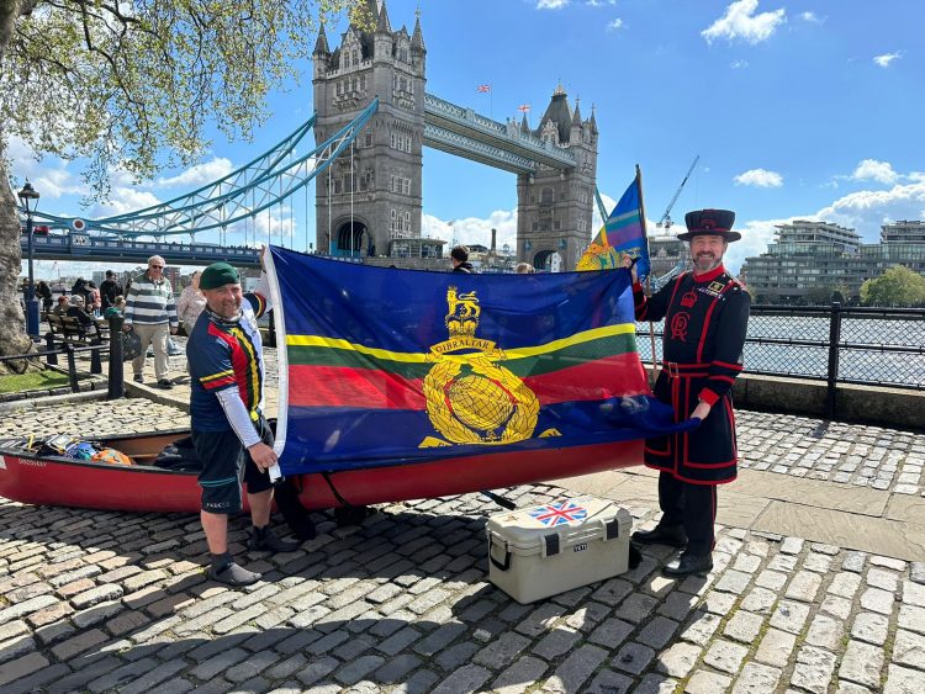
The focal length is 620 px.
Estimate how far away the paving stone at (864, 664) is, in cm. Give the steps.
Endpoints: (842, 657), (882, 669)
Physical size ≈ 18.8 cm
Size in pixels = sqrt((882 - 842)^2 + (669 - 657)^2) = 42 px
Distance from the camera = focal length * physical size / size in pixels = 620 * 18.8 / 42 = 277.5 cm
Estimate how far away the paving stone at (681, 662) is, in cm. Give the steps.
Endpoints: (685, 642), (669, 676)
Physical size ≈ 17.2 cm
Size in pixels = sqrt((685 - 669)^2 + (676 - 642)^2) = 38 px
Distance from the camera = focal length * physical size / size in pixels = 620 * 17.2 / 38 = 280.6 cm
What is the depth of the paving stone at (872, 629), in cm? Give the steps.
Endpoints: (853, 622), (888, 633)
Physical size ≈ 18.2 cm
Size in pixels = sqrt((888 - 853)^2 + (633 - 622)^2) = 37 px
Distance from the camera = focal length * physical size / size in pixels = 620 * 18.2 / 37 = 305.0 cm
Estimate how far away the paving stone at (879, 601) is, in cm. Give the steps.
Endpoints: (860, 597), (893, 605)
Physical size ≈ 18.1 cm
Size in pixels = sqrt((893 - 860)^2 + (605 - 597)^2) = 34 px
Distance from the camera = focal length * physical size / size in pixels = 620 * 18.1 / 34 = 330.1 cm
